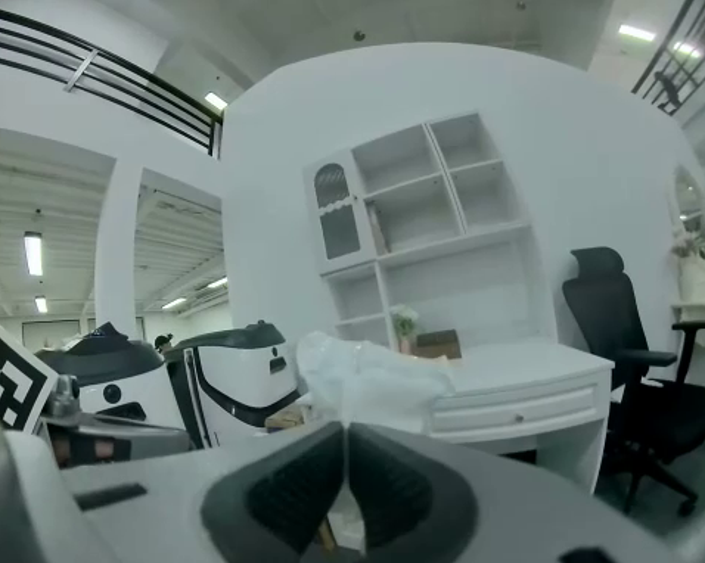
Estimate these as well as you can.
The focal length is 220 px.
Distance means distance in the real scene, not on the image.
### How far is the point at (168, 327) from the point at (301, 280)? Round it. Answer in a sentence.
The point at (301, 280) lies at a distance from the point at (168, 327) of about 5.6 metres.

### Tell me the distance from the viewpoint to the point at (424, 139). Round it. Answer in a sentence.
The point at (424, 139) lies at roughly 1.1 metres from the camera.

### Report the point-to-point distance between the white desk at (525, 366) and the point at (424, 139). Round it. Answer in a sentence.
The direct distance between the white desk at (525, 366) and the point at (424, 139) works out to 1.2 metres.

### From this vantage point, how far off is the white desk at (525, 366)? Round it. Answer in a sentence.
The white desk at (525, 366) appears at a camera distance of 0.6 metres.

